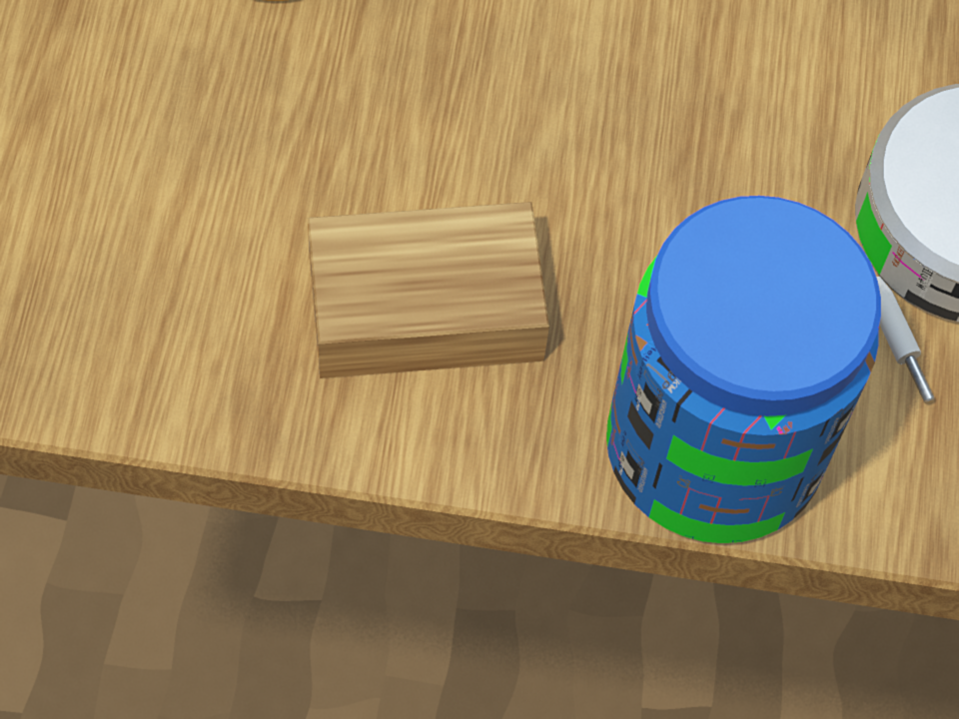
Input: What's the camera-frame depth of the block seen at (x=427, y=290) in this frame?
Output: 76.1 cm
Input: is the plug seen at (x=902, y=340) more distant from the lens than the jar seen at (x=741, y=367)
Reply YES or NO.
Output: YES
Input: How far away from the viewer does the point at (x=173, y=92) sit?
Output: 82.4 cm
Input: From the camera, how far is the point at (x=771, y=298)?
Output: 66.8 cm
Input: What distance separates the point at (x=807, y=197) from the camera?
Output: 81.7 cm
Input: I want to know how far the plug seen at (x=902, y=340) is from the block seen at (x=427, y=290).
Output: 16.8 cm
